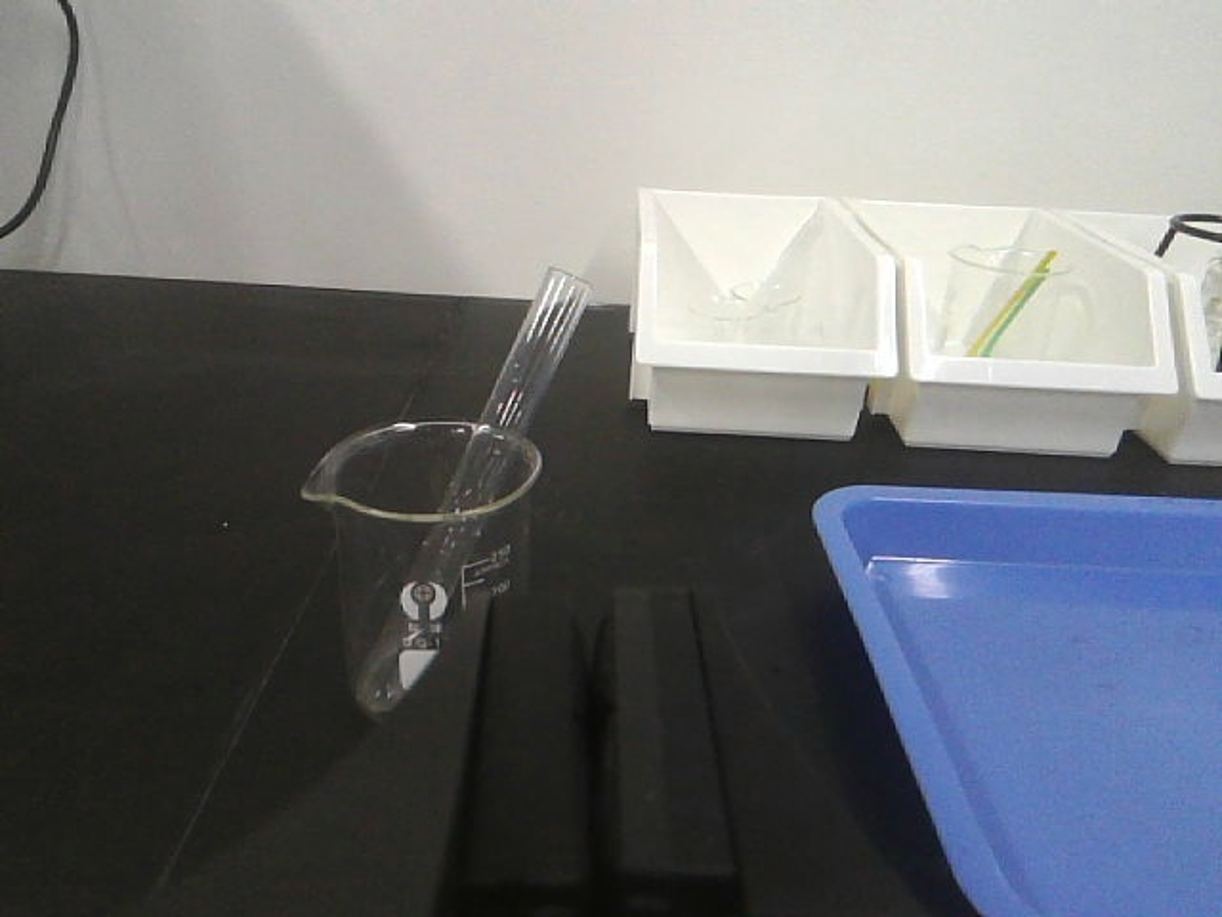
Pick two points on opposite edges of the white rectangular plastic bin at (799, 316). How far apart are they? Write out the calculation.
True span ≈ 15.4 cm
Edge pixels: (632, 308), (894, 321)
Apparent span = sqrt((894 - 632)^2 + (321 - 308)^2) = 262 px
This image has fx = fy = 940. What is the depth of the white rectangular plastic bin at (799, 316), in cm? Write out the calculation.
Depth = focal length * true span / apparent span = 940 * 15.4 / 262 = 55.3 cm
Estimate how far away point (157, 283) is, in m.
0.832
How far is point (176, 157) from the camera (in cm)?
80.9
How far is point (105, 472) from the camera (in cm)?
52.1
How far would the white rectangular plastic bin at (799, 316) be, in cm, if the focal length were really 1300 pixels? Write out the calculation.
Depth = focal length * true span / apparent span = 1300 * 15.4 / 262 = 76.4 cm
